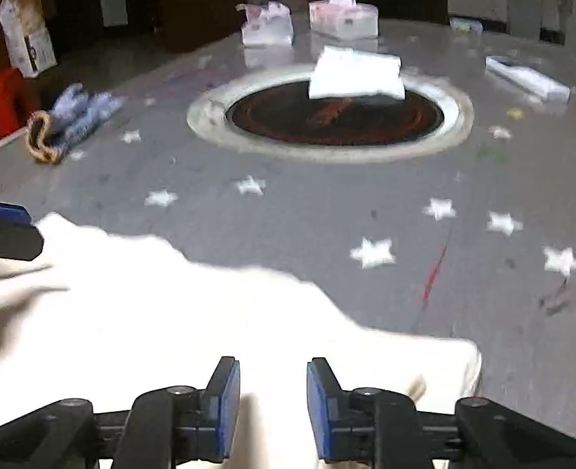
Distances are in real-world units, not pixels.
The point at [158, 116] and the point at [356, 81] are 25 centimetres apart.
The camera is separated from the point at [0, 229] by 20 centimetres.
By my estimate, the point at [301, 341] is 18 centimetres from the camera.
Of the pair the point at [158, 116] and the point at [50, 102], the one farther out is the point at [50, 102].
The point at [552, 169] and the point at [356, 81] differ in depth, and the closer of them is the point at [552, 169].
The camera is separated from the point at [91, 421] by 8 centimetres.
Measured point to point, the point at [552, 169] and the point at [50, 102] are 236 centimetres apart.
